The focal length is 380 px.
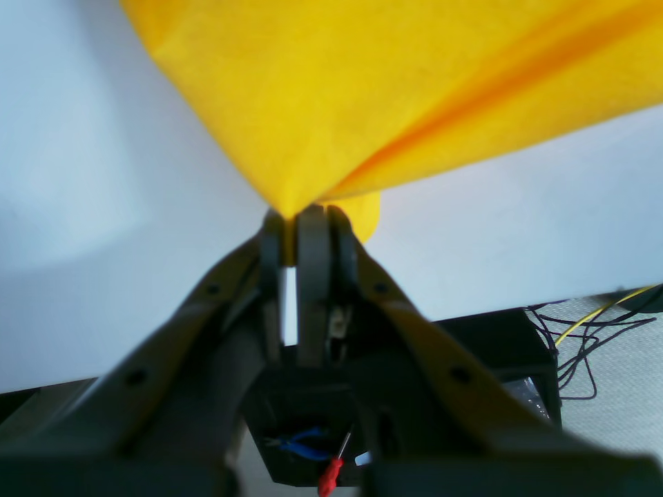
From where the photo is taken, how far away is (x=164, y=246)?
7.32 inches

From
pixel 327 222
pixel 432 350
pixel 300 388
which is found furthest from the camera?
pixel 300 388

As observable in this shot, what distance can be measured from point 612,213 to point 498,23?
0.276ft

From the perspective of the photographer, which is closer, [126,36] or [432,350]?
[432,350]

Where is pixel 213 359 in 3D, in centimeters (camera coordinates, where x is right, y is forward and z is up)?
(-2.3, 7.1, -2.2)

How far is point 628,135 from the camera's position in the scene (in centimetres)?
14.1

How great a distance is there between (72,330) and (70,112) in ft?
0.439

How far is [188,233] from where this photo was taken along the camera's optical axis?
181mm

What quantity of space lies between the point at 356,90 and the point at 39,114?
0.152 meters

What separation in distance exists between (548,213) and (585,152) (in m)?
0.025

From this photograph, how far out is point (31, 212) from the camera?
0.623 ft

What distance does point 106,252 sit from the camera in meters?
0.192

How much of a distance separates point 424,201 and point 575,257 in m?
0.065

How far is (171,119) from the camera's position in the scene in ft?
0.528

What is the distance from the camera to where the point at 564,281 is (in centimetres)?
16.6

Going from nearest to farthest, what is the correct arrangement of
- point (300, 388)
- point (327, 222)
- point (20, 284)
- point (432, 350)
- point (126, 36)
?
point (432, 350) < point (327, 222) < point (126, 36) < point (20, 284) < point (300, 388)

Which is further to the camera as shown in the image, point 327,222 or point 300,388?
point 300,388

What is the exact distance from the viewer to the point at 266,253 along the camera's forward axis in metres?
0.091

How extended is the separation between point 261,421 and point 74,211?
1.641 ft

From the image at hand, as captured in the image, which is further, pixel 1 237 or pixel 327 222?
pixel 1 237

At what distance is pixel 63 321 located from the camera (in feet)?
0.715

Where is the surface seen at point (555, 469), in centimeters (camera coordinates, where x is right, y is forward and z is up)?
(2.4, 4.2, -2.4)

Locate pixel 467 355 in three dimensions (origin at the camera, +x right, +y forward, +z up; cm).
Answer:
(2.4, 6.9, -1.9)
